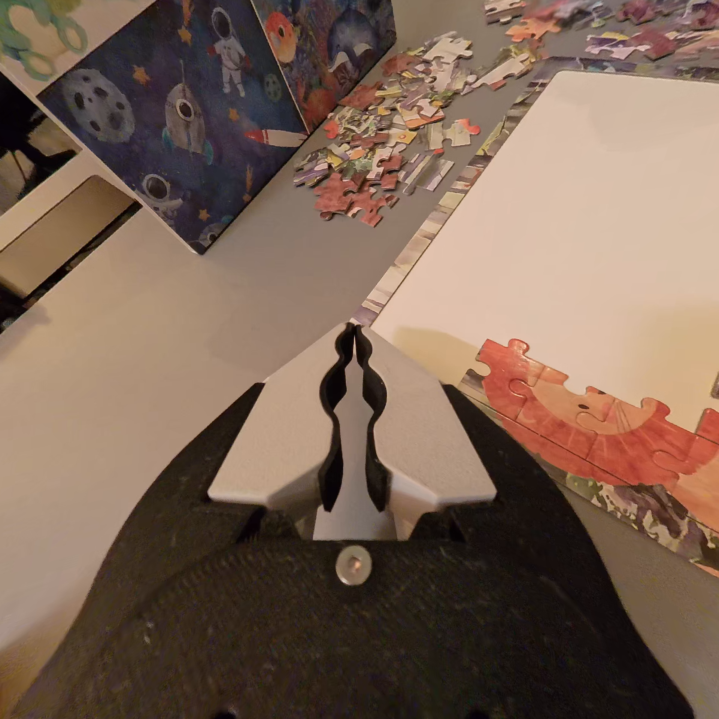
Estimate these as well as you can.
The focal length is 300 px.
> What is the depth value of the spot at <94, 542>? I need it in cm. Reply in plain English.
The spot at <94, 542> is at a depth of 16.9 centimetres.
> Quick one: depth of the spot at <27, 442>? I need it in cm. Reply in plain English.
From the viewpoint of this photo, the spot at <27, 442> is 20.7 centimetres away.
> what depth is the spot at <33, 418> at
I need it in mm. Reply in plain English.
Relative to the camera, the spot at <33, 418> sits at a depth of 214 millimetres.
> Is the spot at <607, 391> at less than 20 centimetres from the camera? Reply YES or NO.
YES
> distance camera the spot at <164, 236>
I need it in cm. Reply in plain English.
From the lens, the spot at <164, 236> is about 26.4 centimetres away.
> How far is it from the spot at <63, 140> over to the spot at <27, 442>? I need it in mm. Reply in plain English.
The distance of the spot at <63, 140> from the spot at <27, 442> is about 2937 millimetres.
